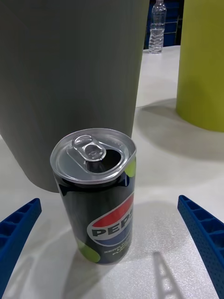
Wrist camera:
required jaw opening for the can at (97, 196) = 0.047 m
